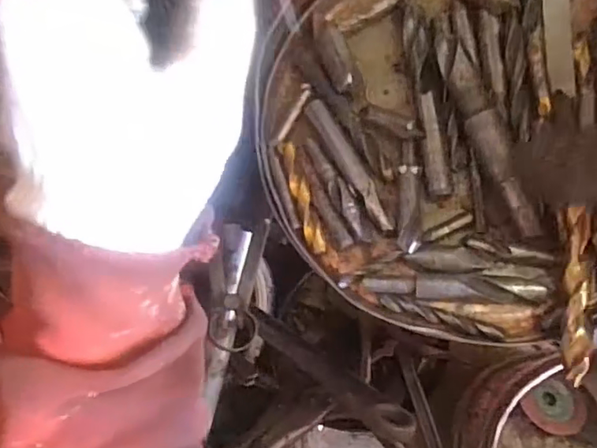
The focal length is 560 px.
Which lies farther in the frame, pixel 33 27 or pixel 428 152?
pixel 428 152

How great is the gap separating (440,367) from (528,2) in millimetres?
386

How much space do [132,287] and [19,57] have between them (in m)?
0.085

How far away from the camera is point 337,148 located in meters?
0.274

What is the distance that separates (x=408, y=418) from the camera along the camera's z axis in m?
0.348

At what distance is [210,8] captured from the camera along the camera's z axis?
19.6 centimetres

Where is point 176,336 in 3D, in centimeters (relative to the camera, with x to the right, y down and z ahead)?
(-5.2, 4.8, 23.8)

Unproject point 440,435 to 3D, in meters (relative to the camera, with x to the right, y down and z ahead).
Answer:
(0.141, 0.209, 0.534)

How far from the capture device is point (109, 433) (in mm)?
215

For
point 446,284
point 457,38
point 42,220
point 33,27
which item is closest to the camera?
point 33,27

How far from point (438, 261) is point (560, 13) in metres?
0.134

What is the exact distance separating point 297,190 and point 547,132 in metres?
0.118

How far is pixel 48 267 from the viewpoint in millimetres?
190

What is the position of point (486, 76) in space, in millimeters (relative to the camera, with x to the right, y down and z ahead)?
(91, -71, 271)

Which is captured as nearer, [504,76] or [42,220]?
[42,220]

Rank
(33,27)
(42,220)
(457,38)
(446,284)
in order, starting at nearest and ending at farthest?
(33,27)
(42,220)
(446,284)
(457,38)

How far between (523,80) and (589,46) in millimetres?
34

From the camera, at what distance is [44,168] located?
0.624 ft

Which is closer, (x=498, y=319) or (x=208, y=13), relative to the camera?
(x=208, y=13)

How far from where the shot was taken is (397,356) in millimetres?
572

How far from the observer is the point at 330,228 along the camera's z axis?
266mm

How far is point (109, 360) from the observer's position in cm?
21.1

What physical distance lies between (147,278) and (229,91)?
76 mm
